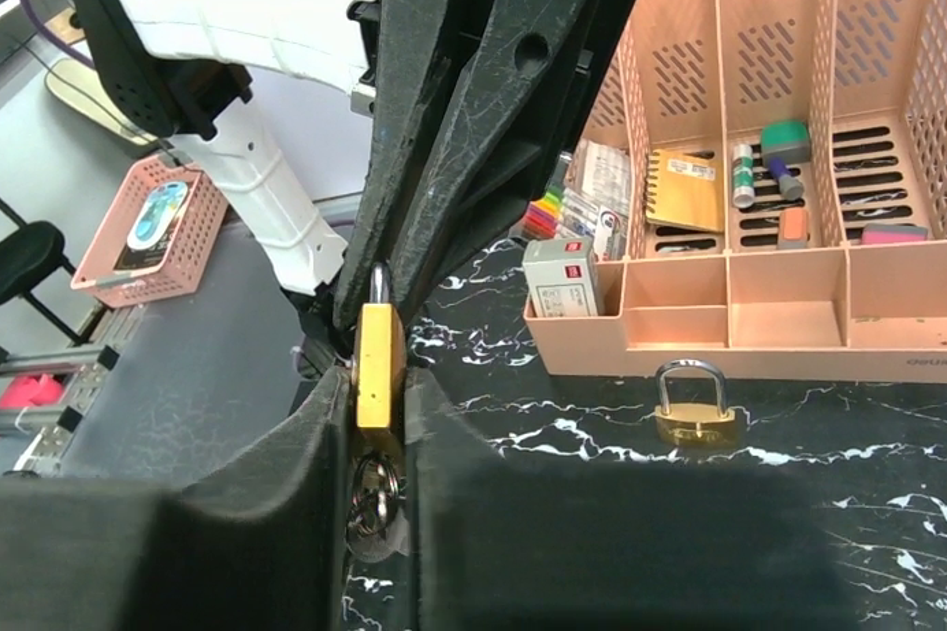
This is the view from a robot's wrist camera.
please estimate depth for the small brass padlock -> About 45.3 centimeters
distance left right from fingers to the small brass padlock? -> Right 22.7 centimeters
